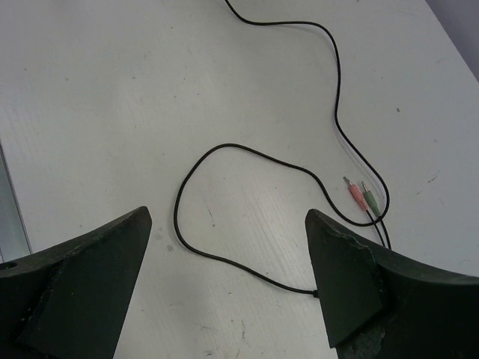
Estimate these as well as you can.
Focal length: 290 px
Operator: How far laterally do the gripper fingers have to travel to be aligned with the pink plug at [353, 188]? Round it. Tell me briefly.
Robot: 6 inches to the right or so.
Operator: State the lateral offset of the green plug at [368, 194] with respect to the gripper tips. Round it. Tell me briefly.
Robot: 6 inches to the right, roughly.
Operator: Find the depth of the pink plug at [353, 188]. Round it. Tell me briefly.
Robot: Close to 14 inches.
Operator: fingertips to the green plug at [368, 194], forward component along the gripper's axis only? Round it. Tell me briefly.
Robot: The green plug at [368, 194]: 5 inches.
